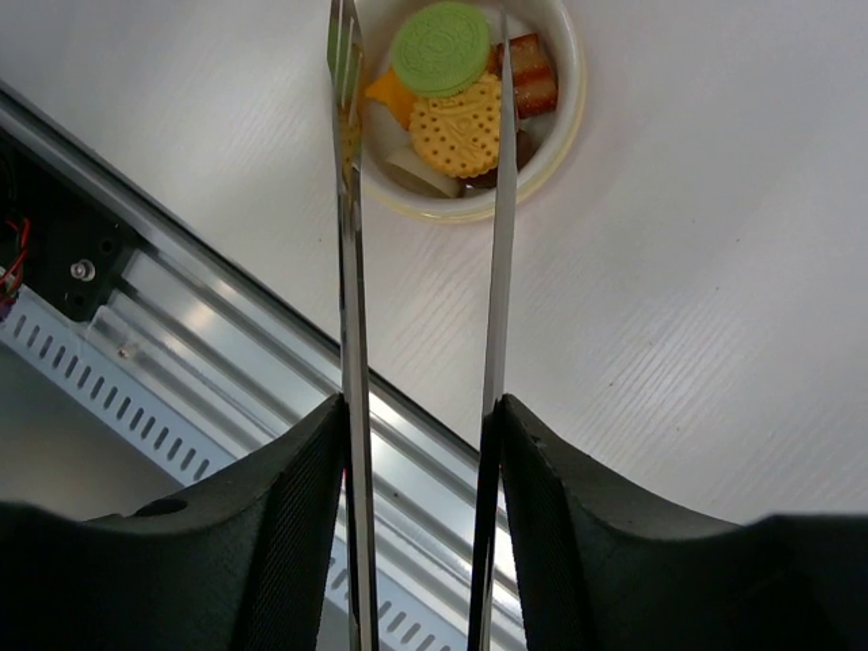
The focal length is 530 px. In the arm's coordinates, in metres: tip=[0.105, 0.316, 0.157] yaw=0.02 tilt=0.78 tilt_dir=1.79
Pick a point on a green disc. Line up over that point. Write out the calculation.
Green disc: at (441, 49)
Spot straight below the gripper: (474, 338)
Error right in the picture ≈ -0.010 m
Error up in the picture ≈ 0.132 m
Picture right, in the arm's axes = (cos(yaw), sin(yaw)) = (cos(0.02), sin(0.02)) = (1.000, 0.020)
Picture up, in the arm's axes = (-sin(yaw), cos(yaw)) = (-0.020, 1.000)
Move = error right × picture right + error up × picture up = -0.010 × (1.000, 0.020) + 0.132 × (-0.020, 1.000) = (-0.013, 0.132) m
Target = tip + move = (0.105, 0.316) + (-0.013, 0.132) = (0.092, 0.448) m
Distance to move = √((-0.013)² + 0.132²) = 0.133 m
Lined up before the move (within 0.02 m)? 0.133 ≥ 0.02, so no
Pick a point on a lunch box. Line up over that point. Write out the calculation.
Lunch box: at (575, 95)
Spot straight below the gripper: (474, 338)
Error right in the picture ≈ 0.046 m
Error up in the picture ≈ 0.107 m
Picture right, in the arm's axes = (cos(yaw), sin(yaw)) = (cos(0.02), sin(0.02)) = (1.000, 0.020)
Picture up, in the arm's axes = (-sin(yaw), cos(yaw)) = (-0.020, 1.000)
Move = error right × picture right + error up × picture up = 0.046 × (1.000, 0.020) + 0.107 × (-0.020, 1.000) = (0.044, 0.108) m
Target = tip + move = (0.105, 0.316) + (0.044, 0.108) = (0.149, 0.424) m
Distance to move = √(0.044² + 0.108²) = 0.117 m
Lined up before the move (within 0.02 m)? 0.117 ≥ 0.02, so no
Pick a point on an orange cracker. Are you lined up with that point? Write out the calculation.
Orange cracker: at (456, 133)
Spot straight below the gripper: (474, 338)
Error right in the picture ≈ -0.004 m
Error up in the picture ≈ 0.098 m
Picture right, in the arm's axes = (cos(yaw), sin(yaw)) = (cos(0.02), sin(0.02)) = (1.000, 0.020)
Picture up, in the arm's axes = (-sin(yaw), cos(yaw)) = (-0.020, 1.000)
Move = error right × picture right + error up × picture up = -0.004 × (1.000, 0.020) + 0.098 × (-0.020, 1.000) = (-0.006, 0.098) m
Target = tip + move = (0.105, 0.316) + (-0.006, 0.098) = (0.099, 0.414) m
Distance to move = √((-0.006)² + 0.098²) = 0.098 m
Lined up (within 0.02 m)? 0.098 ≥ 0.02, so no
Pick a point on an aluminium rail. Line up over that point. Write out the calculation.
Aluminium rail: at (204, 341)
Spot straight below the gripper: (474, 338)
Error right in the picture ≈ -0.162 m
Error up in the picture ≈ -0.006 m
Picture right, in the arm's axes = (cos(yaw), sin(yaw)) = (cos(0.02), sin(0.02)) = (1.000, 0.020)
Picture up, in the arm's axes = (-sin(yaw), cos(yaw)) = (-0.020, 1.000)
Move = error right × picture right + error up × picture up = -0.162 × (1.000, 0.020) + (-0.006) × (-0.020, 1.000) = (-0.162, -0.009) m
Target = tip + move = (0.105, 0.316) + (-0.162, -0.009) = (-0.057, 0.307) m
Distance to move = √((-0.162)² + (-0.009)²) = 0.162 m
Lined up before the move (within 0.02 m)? 0.162 ≥ 0.02, so no
